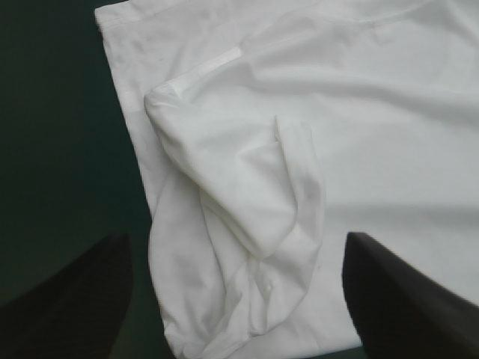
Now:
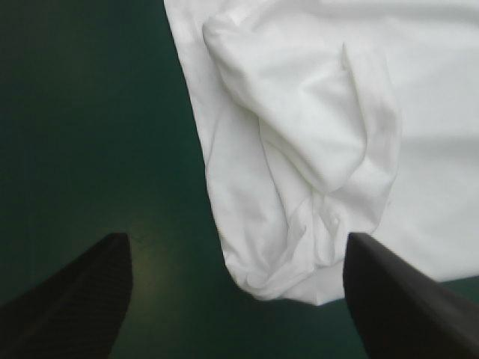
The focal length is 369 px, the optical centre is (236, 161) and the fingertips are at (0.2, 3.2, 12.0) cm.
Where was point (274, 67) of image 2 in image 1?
[211, 138]
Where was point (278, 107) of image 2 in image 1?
[215, 175]
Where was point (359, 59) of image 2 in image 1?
[288, 132]
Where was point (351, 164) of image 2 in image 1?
[283, 230]
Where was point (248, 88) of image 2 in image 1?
[186, 157]
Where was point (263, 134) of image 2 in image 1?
[203, 200]
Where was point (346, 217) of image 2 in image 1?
[278, 283]
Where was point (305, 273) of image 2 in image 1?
[240, 342]
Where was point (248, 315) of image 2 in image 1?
out of view
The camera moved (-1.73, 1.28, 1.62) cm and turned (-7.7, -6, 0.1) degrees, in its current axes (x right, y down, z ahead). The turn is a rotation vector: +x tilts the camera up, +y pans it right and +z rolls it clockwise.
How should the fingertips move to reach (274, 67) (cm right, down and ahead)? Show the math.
In image 1: (211, 138)
Lens distortion: small
Without the rotation = (211, 138) rotated by (7.7, 6, -0.1) degrees = (250, 88)
Shift in x = 250 − 274 = -24 px
Pixels from centre = 250 − 236 = 14 px
Depth = (focal length × move right − pixels from centre × move ahead) / shift = (369 × (-1.73) − 14 × 1.62) / (-24) = (-638.37 − 22.68) / (-24) = -661.05 / (-24) = 27.5 cm
Right of the camera = (x − centre x) × depth / focal length = (274 − 236) × 27.5 / 369 = 2.8 cm
Down from the camera = (y − centre y) × depth / focal length = (67 − 161) × 27.5 / 369 = -7.0 cm
Offset = (right, down, depth) − fingertips = (2.8, -7.0, 27.5) − (0.2, 3.2, 12.0) = (2.6, -10.2, 15.5) cm
Between the fingers? no
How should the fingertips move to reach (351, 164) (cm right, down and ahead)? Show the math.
In image 1: (283, 230)
Lens distortion: small
Without the rotation = (283, 230) rotated by (7.7, 6, -0.1) degrees = (322, 180)
Shift in x = 322 − 351 = -29 px
Pixels from centre = 322 − 236 = 86 px
Depth = (focal length × move right − pixels from centre × move ahead) / shift = (369 × (-1.73) − 86 × 1.62) / (-29) = (-638.37 − 139.32) / (-29) = -777.69 / (-29) = 26.8 cm
Right of the camera = (x − centre x) × depth / focal length = (351 − 236) × 26.8 / 369 = 8.4 cm
Down from the camera = (y − centre y) × depth / focal length = (164 − 161) × 26.8 / 369 = 0.2 cm
Offset = (right, down, depth) − fingertips = (8.4, 0.2, 26.8) − (0.2, 3.2, 12.0) = (8.2, -3.0, 14.8) cm
Between the fingers? no
